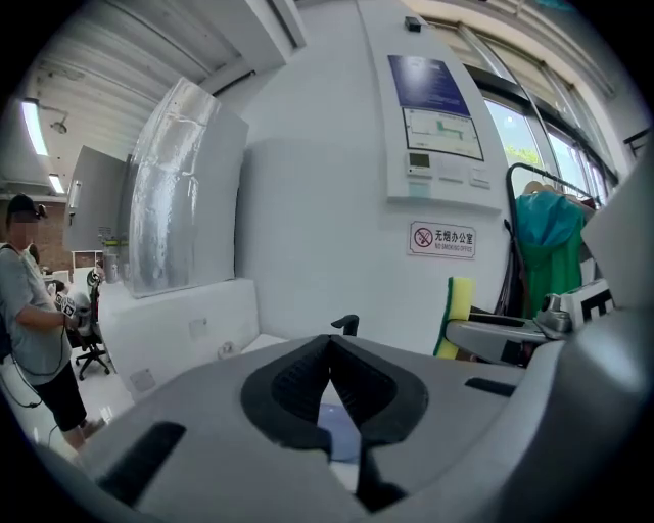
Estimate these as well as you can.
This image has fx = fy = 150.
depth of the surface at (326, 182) 53.6 cm
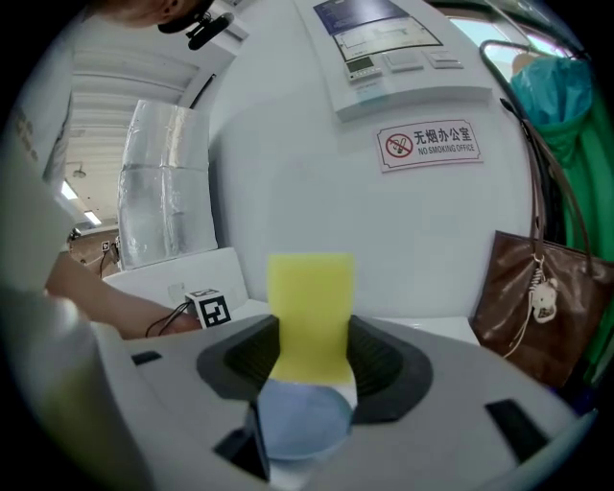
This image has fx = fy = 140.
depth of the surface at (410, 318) 29.3 cm
